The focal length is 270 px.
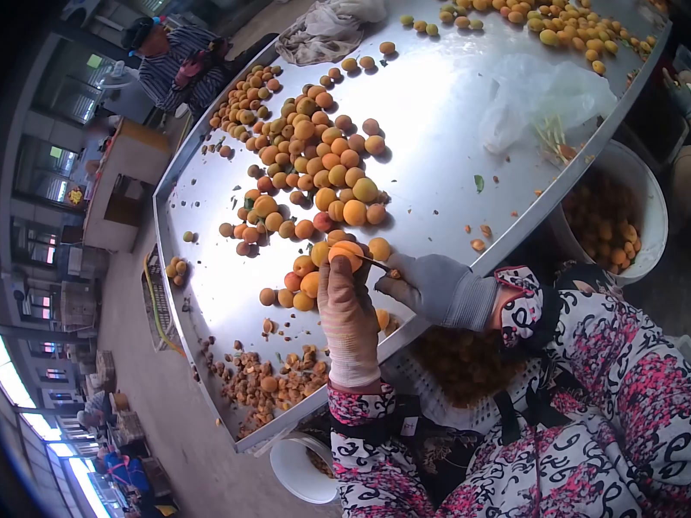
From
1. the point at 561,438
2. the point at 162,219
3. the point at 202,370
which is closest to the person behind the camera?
the point at 561,438

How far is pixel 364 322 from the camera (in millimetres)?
285

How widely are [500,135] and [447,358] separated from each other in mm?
555

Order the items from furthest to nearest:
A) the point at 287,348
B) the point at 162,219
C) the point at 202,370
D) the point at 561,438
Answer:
the point at 162,219
the point at 202,370
the point at 287,348
the point at 561,438

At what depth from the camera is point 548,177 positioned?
0.330 m

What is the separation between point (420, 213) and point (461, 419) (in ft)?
1.767

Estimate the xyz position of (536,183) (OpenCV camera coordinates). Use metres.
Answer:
(0.307, -0.127, 0.338)

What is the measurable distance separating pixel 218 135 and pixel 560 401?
1.173m

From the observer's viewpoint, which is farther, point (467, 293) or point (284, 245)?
point (284, 245)

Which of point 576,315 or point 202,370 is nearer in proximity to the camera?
point 576,315

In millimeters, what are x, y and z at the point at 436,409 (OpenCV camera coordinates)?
(213, 371, 544)

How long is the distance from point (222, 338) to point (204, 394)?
17.1cm

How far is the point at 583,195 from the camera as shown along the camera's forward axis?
0.417 meters

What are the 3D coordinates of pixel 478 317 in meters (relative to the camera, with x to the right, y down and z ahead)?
(0.128, 0.057, 0.229)

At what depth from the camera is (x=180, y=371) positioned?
1.418m

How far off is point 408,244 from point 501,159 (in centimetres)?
22.5

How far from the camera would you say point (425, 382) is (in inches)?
24.02

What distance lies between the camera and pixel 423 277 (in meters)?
0.252

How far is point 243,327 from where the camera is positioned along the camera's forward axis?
580mm

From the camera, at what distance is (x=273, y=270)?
1.850 feet

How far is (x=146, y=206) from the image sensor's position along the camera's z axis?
227.8 centimetres

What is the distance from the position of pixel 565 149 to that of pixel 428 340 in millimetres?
582

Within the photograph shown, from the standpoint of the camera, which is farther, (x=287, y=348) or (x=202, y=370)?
(x=202, y=370)
